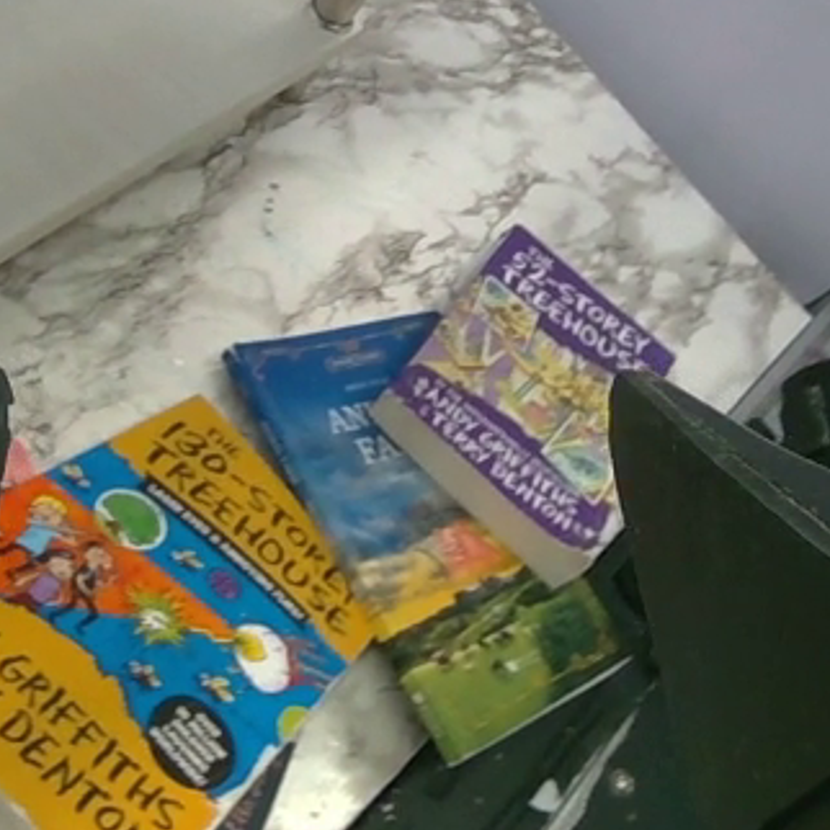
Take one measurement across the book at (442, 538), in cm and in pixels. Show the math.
True size ≈ 20.7 cm
Opposite edges: (325, 333), (541, 712)
Size in pixels = √((541 − 325)² + (712 − 333)²) = 436 px
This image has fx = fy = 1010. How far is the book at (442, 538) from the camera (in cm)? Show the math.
Depth = focal length × true size / size in pixels = 1010 × 20.7 / 436 = 48.0 cm
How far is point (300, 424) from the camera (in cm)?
48.0
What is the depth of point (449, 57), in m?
0.75
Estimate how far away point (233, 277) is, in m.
0.54
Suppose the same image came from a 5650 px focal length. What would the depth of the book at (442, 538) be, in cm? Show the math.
Depth = focal length × true size / size in pixels = 5650 × 20.7 / 436 = 268.2 cm
